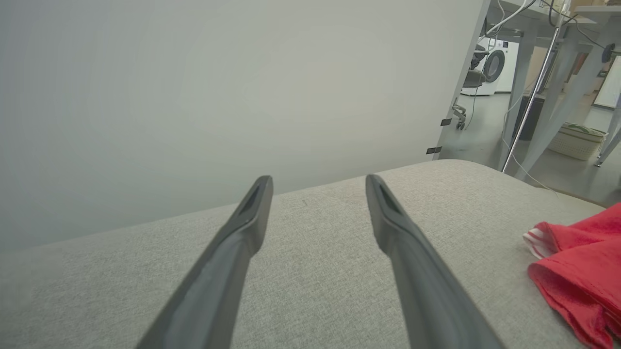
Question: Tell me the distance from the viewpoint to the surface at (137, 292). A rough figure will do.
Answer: Roughly 8 in

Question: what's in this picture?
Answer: Two dark gripper fingers over a light grey, carpet-like surface with a red cloth at the right, a pale panel behind, and a room with table legs and a white front-loading machine in the background.

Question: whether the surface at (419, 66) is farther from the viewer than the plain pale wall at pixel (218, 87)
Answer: Yep

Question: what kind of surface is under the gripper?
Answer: light grey, carpet-like surface

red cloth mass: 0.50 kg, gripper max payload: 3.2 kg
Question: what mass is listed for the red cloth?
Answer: The red cloth's mass is listed as 0.50 kg.

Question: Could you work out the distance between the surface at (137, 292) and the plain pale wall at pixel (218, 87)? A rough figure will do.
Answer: Roughly 14 in

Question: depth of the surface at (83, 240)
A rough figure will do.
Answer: Roughly 10 in

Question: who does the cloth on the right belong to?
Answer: The photo doesn't show who owns the cloth, so I can't tell.

